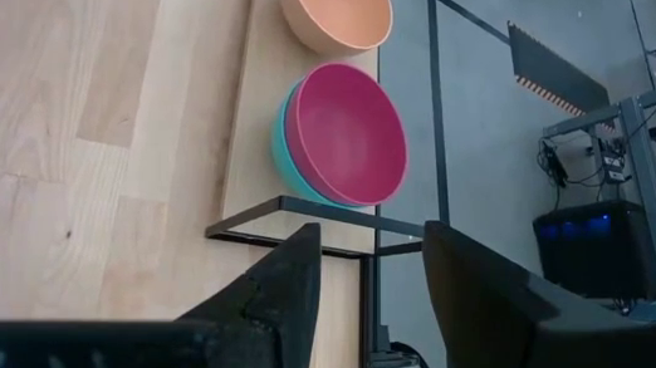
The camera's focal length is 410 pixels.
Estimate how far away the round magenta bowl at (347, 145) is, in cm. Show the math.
Actual size ~ 14.8 cm
Edge pixels: (313, 71), (378, 202)
Apparent size = sqrt((378 - 313)**2 + (202 - 71)**2) = 146 px
Depth = focal length * actual size / apparent size = 410 * 14.8 / 146 = 41.6 cm
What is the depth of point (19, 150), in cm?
36.1
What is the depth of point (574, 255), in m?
2.10
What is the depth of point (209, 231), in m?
0.43
